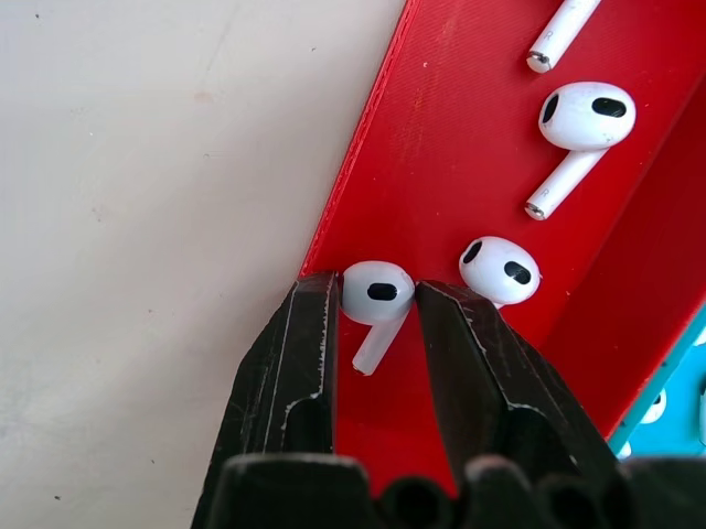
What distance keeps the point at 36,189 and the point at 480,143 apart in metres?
0.102

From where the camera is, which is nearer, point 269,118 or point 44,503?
point 269,118

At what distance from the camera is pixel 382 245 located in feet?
0.355

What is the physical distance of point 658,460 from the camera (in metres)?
0.046

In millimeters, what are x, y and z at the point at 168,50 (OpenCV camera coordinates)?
(-38, -45, 92)

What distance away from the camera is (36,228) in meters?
0.100

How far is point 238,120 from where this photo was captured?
0.098m

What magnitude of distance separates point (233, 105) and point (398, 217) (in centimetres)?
4.6

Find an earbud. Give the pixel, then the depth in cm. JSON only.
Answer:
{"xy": [378, 294], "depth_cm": 9.3}

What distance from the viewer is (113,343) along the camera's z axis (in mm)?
111

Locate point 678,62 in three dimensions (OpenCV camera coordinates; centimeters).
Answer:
(7.6, -4.6, 9.9)

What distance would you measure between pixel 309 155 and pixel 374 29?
0.101 feet

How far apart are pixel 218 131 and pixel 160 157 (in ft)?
0.048

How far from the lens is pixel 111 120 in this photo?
9.5 centimetres

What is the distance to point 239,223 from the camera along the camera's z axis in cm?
10.5

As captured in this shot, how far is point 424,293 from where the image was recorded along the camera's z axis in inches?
3.85

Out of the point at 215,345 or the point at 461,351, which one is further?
the point at 215,345

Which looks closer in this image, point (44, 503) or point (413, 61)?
point (413, 61)
